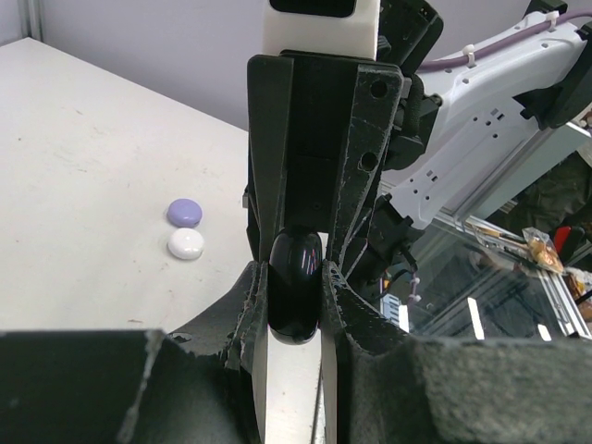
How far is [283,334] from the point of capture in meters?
0.132

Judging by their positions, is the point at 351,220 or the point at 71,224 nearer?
the point at 351,220

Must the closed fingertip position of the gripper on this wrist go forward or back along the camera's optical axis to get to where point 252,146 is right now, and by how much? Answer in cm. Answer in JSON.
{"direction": "forward", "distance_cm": 2.4}

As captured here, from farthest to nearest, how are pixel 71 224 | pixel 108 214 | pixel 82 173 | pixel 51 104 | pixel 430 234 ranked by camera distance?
pixel 430 234 > pixel 51 104 > pixel 82 173 > pixel 108 214 > pixel 71 224

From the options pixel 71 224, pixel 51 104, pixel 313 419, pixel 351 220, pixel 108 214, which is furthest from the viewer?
pixel 51 104

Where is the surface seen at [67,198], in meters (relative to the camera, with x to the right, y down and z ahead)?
(-0.316, -0.038, 0.497)

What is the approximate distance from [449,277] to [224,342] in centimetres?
71.9

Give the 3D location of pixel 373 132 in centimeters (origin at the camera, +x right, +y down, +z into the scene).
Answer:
(3.6, -4.3, 16.8)

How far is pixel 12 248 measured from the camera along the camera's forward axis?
1.382 ft

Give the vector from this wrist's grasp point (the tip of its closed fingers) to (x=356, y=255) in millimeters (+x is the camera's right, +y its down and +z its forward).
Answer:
(34, -1, 58)

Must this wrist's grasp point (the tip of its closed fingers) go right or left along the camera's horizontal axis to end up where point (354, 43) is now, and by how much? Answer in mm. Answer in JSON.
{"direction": "right", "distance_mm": 28}

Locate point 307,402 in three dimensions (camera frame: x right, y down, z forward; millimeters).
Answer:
(13, 211, 429)

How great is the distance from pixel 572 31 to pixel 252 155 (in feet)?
1.198

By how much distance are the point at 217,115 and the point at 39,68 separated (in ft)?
1.107

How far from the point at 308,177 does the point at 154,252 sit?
0.356m

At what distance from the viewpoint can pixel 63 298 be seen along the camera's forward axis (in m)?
0.405

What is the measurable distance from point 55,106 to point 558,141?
3.052 ft

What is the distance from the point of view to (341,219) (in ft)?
0.547

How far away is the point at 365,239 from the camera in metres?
0.216

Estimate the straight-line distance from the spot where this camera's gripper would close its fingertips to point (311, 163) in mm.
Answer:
72

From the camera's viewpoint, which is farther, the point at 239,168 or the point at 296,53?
the point at 239,168

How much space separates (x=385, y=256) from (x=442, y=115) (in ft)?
0.857

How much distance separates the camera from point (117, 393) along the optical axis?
0.031 metres

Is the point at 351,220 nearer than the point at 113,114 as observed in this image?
Yes

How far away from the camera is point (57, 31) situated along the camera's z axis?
748 mm

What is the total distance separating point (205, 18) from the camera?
68.8cm

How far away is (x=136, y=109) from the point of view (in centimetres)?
69.2
